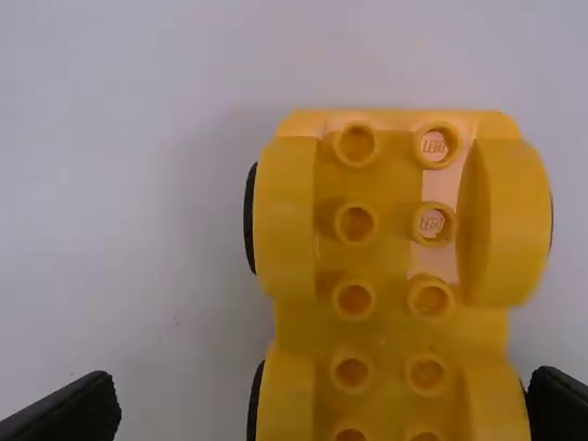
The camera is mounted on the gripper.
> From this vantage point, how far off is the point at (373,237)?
About 80 mm.
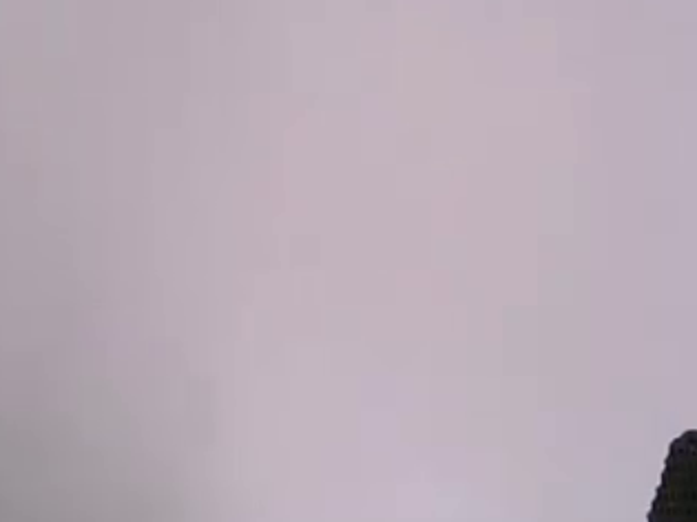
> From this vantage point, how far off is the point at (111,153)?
About 225 mm.
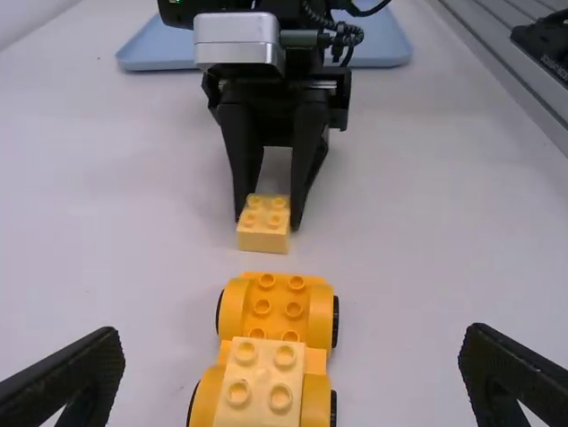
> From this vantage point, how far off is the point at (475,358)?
About 86 mm.
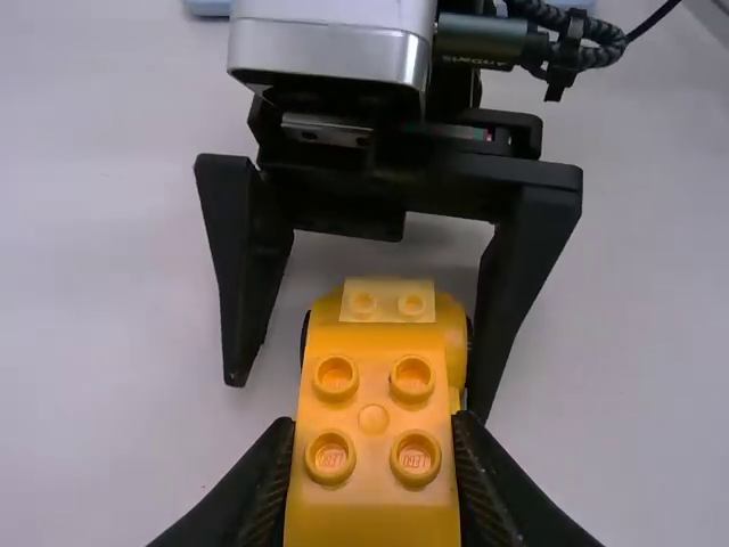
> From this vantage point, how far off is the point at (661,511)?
About 146 mm.
